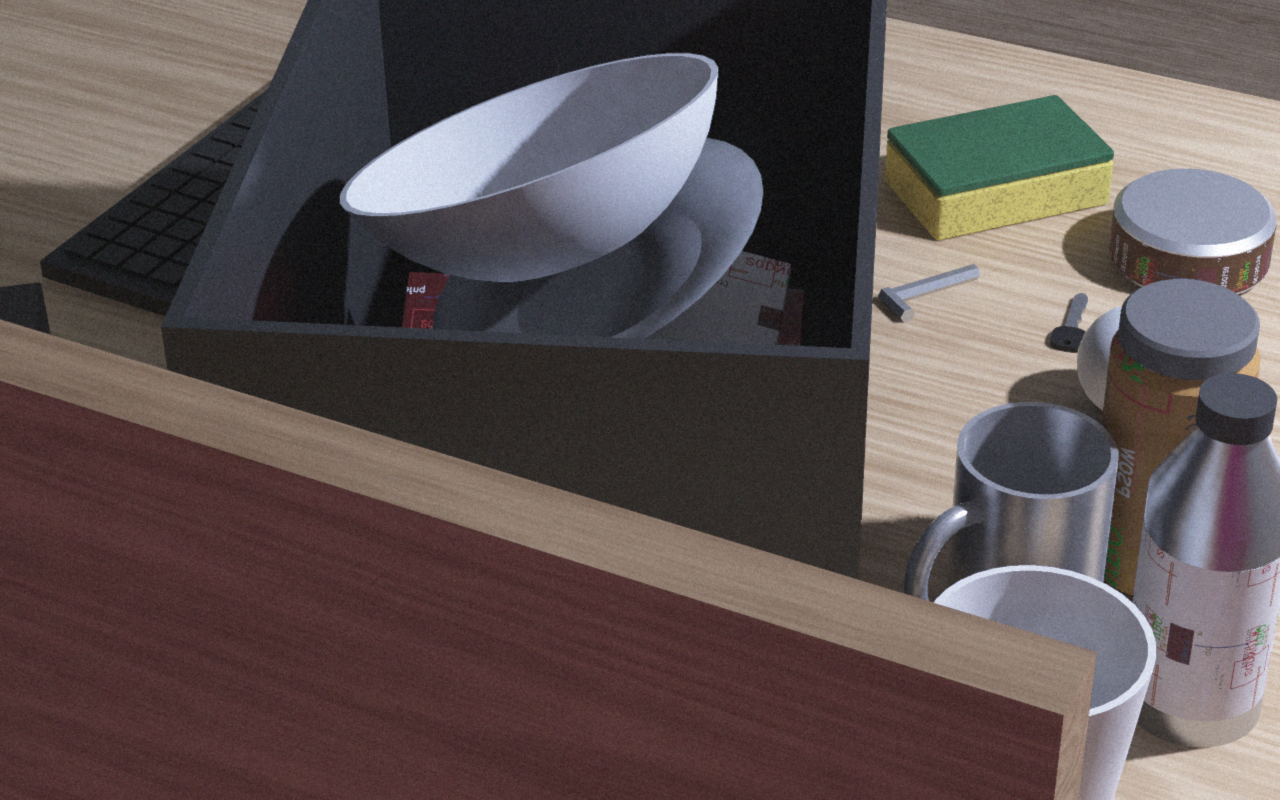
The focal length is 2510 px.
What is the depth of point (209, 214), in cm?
137.1
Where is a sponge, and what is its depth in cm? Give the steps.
Pixel: (998, 166)
Edge pixels: (892, 188), (1108, 145)
Span in pixels = sqrt((1108 - 892)^2 + (188 - 145)^2) = 220 px
True span: about 12.1 cm
Distance from the camera = focal length * true span / span in pixels = 2510 * 12.1 / 220 = 138.1 cm
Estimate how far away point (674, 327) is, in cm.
108.7
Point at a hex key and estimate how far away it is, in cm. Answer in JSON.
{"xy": [923, 289], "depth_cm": 132.2}
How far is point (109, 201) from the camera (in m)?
1.42
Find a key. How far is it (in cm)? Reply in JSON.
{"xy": [1070, 331], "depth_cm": 129.2}
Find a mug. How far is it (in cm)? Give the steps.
Pixel: (1017, 519)
Edge pixels: (953, 497), (1110, 517)
Span in pixels = sqrt((1110 - 953)^2 + (517 - 497)^2) = 158 px
True span: about 6.6 cm
Distance from the camera = focal length * true span / span in pixels = 2510 * 6.6 / 158 = 104.8 cm
